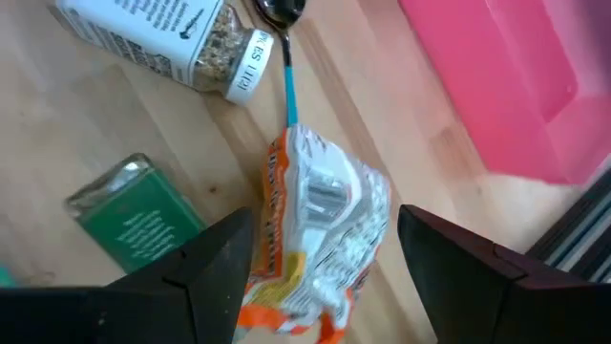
viewer distance to the white-labelled spice jar near (x=166, y=43) = 6.1 in
the white-labelled spice jar near (x=166, y=43) horizontal side vs hand = left
distance from fingertips to the small green jar near (x=128, y=225) = 4.0 in
left or right from the jaws to the blue handle = left
forward reach from the fingertips to the pink bin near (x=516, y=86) = 5.3 in
distance from fingertips to the orange-and-white noodle packet = 1.6 in
